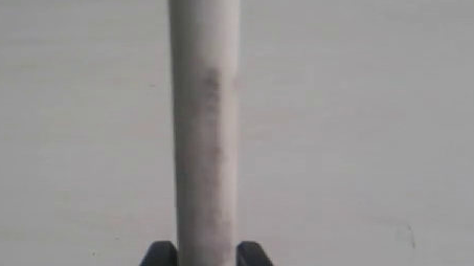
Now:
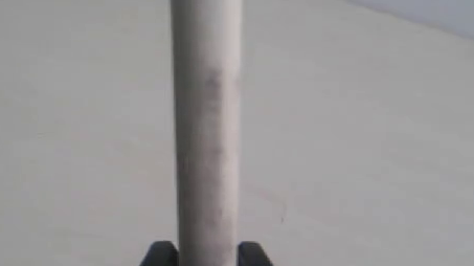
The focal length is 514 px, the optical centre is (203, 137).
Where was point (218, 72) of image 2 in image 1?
moved
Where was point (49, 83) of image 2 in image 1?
[99, 177]
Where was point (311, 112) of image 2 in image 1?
[381, 104]
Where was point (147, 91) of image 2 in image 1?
hidden
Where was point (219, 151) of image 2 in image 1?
moved
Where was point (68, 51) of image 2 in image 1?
[103, 132]
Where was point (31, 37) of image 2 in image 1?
[61, 130]
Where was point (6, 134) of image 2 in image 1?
[78, 255]
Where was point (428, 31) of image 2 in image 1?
out of view
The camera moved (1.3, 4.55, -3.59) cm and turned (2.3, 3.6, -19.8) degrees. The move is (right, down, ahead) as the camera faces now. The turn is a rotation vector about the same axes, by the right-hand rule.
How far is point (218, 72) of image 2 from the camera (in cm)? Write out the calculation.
Same point in image 1: it moved, so can't triangulate
Depth by eye ≈ 7.6 cm
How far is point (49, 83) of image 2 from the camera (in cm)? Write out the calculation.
Same point in image 1: (99, 177)
Lens distortion: small
Without the rotation = (99, 177) rotated by (-2.3, -3.6, 19.8) degrees = (54, 154)
Parallax in y = 154 - 83 = 71 px
Pixels from centre = 154 - 137 = 17 px
Depth = (focal length * move down - pixels from centre * move ahead) / parallax = (514 * 4.55 - 17 * (-3.59)) / 71 = (2338.7 - (-61.03)) / 71 = 2399.73 / 71 = 33.8 cm
